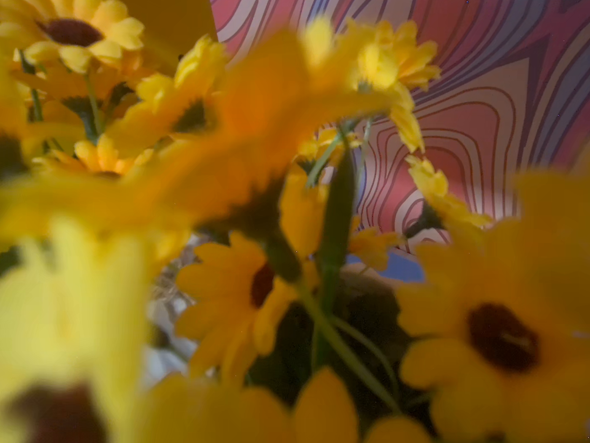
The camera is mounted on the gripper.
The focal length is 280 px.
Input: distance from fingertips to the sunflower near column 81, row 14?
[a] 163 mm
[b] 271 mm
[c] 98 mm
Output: a
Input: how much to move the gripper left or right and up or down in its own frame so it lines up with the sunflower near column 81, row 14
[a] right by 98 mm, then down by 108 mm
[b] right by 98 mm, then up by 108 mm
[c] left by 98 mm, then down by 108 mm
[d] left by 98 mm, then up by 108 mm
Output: d
